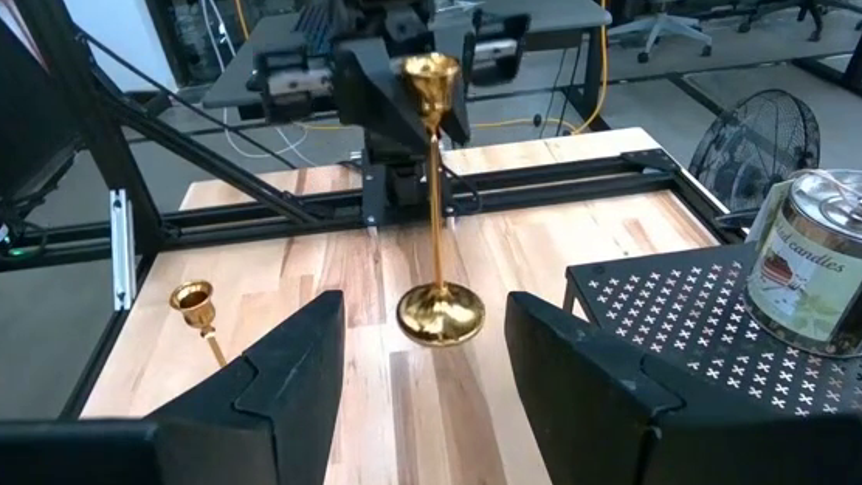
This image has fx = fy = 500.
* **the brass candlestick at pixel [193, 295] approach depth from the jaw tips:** 24.7 cm
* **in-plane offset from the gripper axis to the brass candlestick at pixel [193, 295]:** left by 16.2 cm, then down by 13.2 cm
